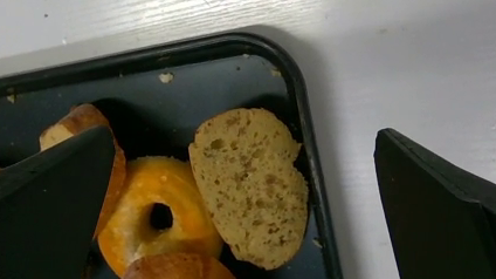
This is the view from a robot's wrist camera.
(1) What's the camera's distance to the thick slice @ (83,116)? Reply in plain English.
Solution: Roughly 286 mm.
(2) Which is nearest the camera out of the bread slice @ (242,151) and the doughnut @ (162,217)? Reply in plain English.
Solution: Pretty sure it's the bread slice.
(3) The bread slice @ (242,151) — how wide is it in reality? Reply in plain English.
Solution: Around 55 mm across.
(4) How far would I have to move to get from the doughnut @ (162,217) to the thick slice @ (83,116) in a straight line? Reply in plain English.
Solution: It's about 84 mm.
